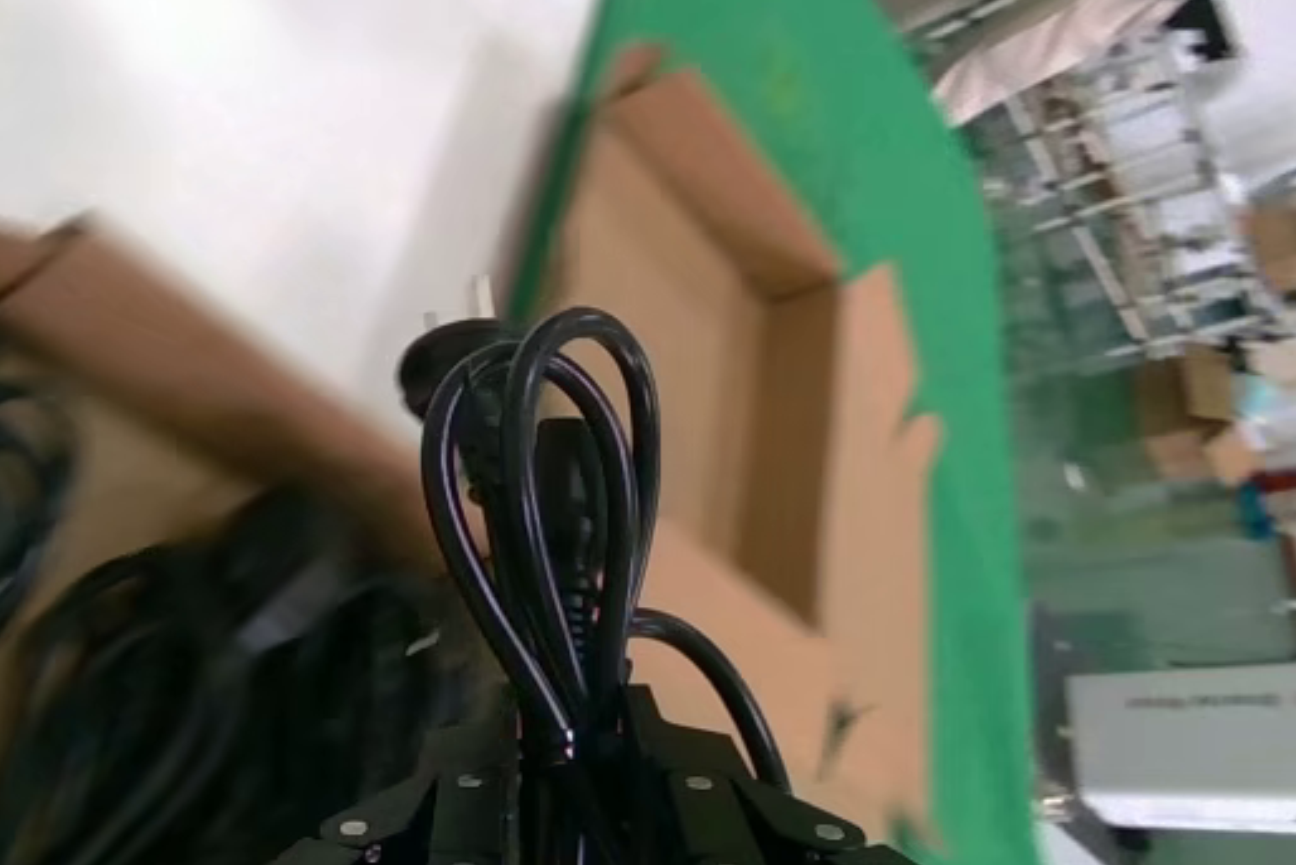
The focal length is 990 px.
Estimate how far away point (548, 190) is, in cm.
48.5
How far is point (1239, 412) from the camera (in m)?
4.43
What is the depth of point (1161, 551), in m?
4.18
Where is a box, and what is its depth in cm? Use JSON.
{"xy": [798, 457], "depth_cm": 52.9}
